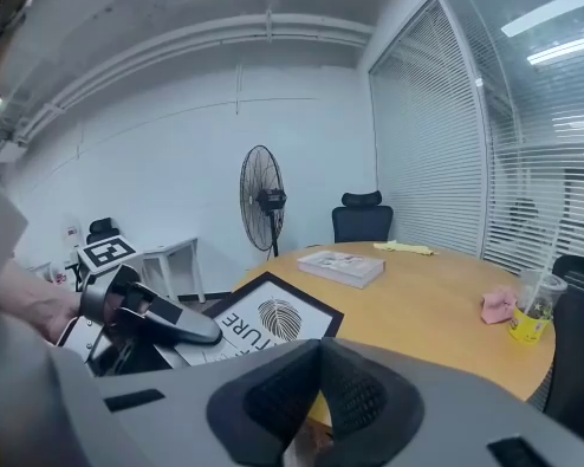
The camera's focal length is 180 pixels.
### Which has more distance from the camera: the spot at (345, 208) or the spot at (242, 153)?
the spot at (242, 153)

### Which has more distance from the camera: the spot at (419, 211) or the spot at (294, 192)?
the spot at (294, 192)

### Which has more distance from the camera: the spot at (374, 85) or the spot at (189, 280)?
the spot at (189, 280)

